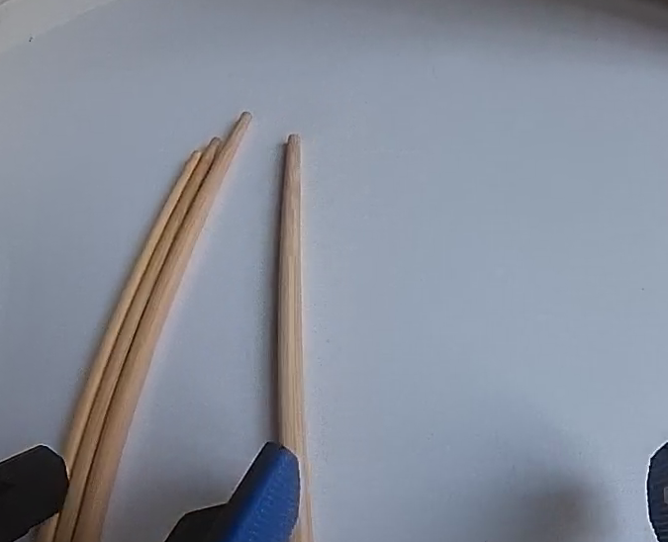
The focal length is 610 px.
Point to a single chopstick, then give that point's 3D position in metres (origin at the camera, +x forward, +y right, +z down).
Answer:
(295,392), at (0.158, -0.011, 0.031)

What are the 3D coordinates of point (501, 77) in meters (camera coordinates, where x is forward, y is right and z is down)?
(0.222, 0.062, -0.076)

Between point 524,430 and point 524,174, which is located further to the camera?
point 524,174

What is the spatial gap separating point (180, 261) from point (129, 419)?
2.16 inches

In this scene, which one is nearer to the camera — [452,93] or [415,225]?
[415,225]

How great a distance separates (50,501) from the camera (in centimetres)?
14.0

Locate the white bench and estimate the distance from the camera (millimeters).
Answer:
(570,253), 162 millimeters

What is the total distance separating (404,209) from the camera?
0.19 metres

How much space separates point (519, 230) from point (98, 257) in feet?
0.49

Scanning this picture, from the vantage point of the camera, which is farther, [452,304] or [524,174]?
[524,174]

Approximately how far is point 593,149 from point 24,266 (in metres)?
0.22

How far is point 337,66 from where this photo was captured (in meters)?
0.25

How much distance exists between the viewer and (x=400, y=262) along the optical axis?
0.18 meters

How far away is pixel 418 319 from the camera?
16.2 centimetres

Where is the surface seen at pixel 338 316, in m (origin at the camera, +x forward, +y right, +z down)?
(0.170, 0.001, 0.013)

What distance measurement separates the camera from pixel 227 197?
0.22 meters

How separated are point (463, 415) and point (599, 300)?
0.160 feet

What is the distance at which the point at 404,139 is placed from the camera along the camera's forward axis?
211 millimetres

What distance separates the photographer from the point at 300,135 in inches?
8.96
